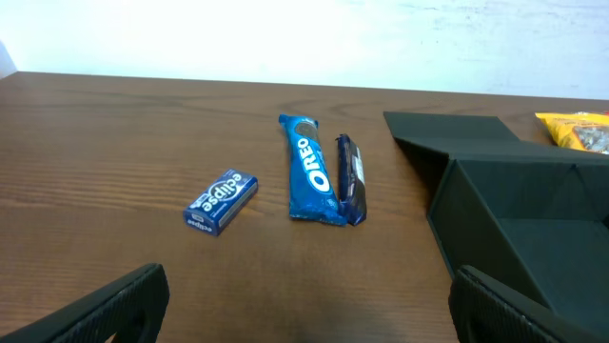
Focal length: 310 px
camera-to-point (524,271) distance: 19.5 centimetres.
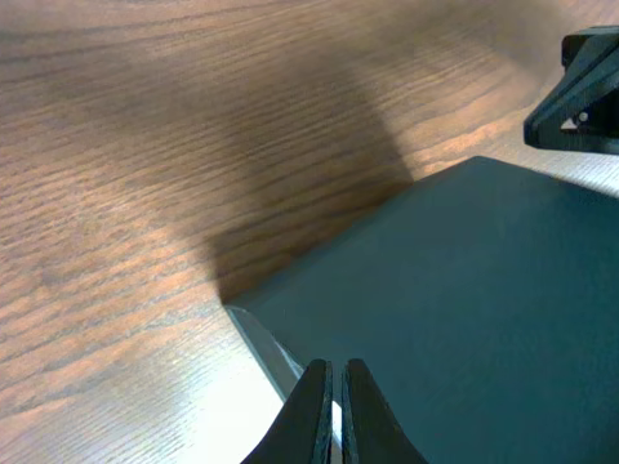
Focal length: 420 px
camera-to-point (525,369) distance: 16.7 centimetres.
